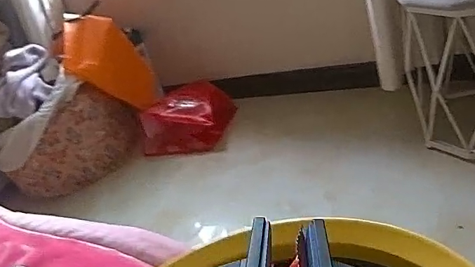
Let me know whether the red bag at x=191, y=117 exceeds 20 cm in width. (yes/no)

Yes

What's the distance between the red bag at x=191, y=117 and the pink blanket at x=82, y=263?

The straight-line distance between the red bag at x=191, y=117 and the pink blanket at x=82, y=263 is 1152 mm.

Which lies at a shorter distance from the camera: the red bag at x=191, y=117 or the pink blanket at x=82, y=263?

Out of the red bag at x=191, y=117 and the pink blanket at x=82, y=263, closest to the camera is the pink blanket.

